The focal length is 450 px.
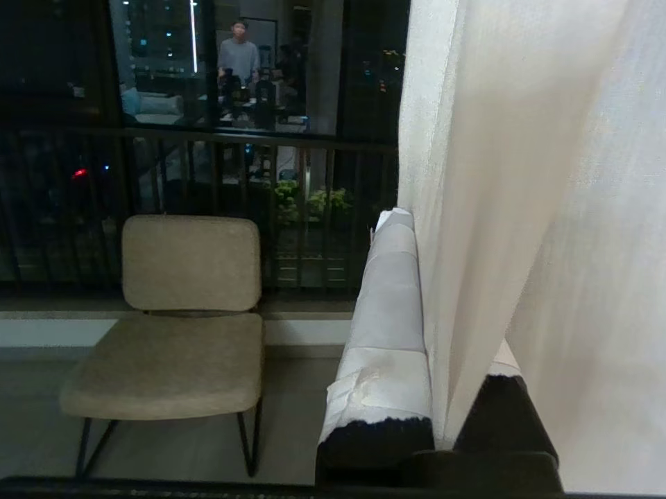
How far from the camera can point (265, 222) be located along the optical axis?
200.8 cm

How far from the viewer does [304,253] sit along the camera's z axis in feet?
6.819

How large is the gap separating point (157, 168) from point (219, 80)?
44.0 cm

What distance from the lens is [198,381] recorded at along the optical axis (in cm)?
147.7

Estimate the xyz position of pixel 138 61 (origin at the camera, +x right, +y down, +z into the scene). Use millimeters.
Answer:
(-717, -699, 1738)

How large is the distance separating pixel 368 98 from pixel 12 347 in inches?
73.81

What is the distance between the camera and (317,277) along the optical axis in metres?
2.130

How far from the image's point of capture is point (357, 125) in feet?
6.099

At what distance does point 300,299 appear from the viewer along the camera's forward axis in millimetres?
2098

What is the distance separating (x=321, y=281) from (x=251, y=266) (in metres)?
0.420

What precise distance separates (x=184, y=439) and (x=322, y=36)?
160.4 centimetres

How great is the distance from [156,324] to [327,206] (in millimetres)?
832

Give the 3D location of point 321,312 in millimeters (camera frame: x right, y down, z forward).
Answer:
(-48, 287, 2055)

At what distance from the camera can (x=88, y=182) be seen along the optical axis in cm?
191.2

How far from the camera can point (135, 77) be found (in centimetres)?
176.1

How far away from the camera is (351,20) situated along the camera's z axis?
1.694 metres

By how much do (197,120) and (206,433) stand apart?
47.82 inches

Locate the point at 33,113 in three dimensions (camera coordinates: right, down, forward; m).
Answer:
(-1.117, -0.512, 1.795)
